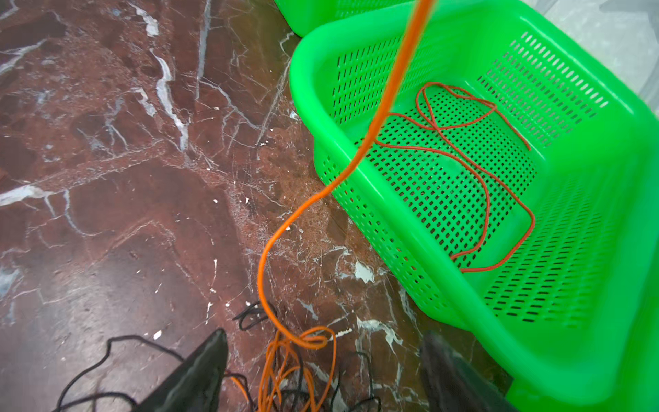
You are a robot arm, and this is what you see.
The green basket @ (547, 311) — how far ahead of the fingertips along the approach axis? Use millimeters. 51 millimeters
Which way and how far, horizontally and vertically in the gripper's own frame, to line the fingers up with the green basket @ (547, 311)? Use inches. 6.3 inches right / 1.8 inches down
